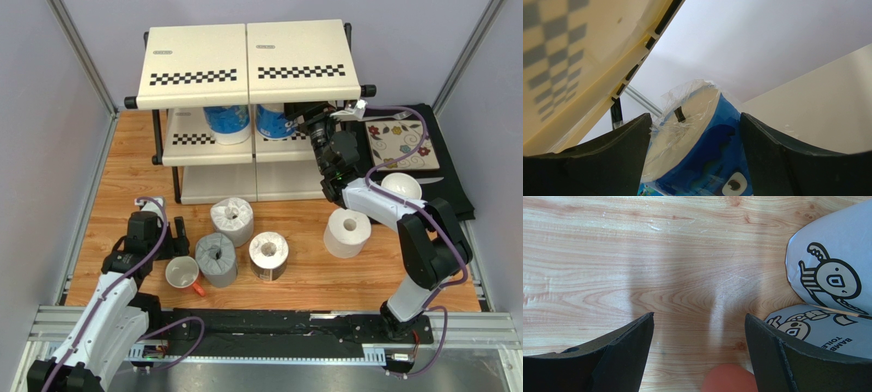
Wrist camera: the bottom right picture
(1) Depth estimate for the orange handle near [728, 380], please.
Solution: I'd estimate 0.169m.
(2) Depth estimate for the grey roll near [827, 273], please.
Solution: I'd estimate 0.146m.
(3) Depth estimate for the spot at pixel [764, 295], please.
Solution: I'd estimate 0.202m.
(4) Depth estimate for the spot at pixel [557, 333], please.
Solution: I'd estimate 0.172m.
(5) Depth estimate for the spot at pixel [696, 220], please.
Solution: I'd estimate 0.178m.
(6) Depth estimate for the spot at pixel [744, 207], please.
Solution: I'd estimate 0.184m.
